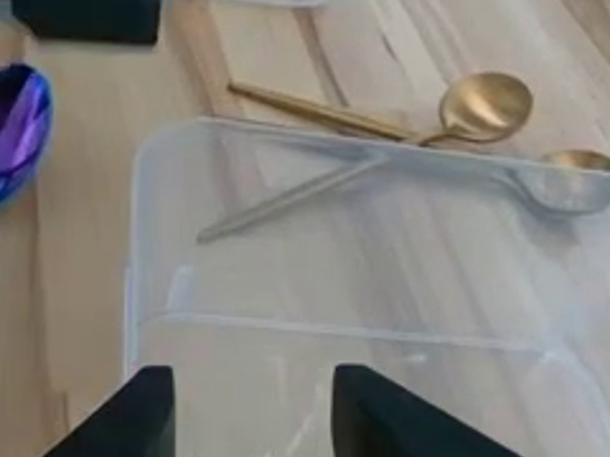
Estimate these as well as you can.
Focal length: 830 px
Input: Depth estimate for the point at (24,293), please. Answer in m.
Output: ~0.267 meters
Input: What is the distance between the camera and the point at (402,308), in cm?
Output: ~31.7 centimeters
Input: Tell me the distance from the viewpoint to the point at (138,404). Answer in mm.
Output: ~88 millimeters
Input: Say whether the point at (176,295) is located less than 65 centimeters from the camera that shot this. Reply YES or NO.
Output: YES
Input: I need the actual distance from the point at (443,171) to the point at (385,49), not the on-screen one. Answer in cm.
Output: ~8.6 centimeters
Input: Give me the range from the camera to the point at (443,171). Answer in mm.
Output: ~379 millimeters
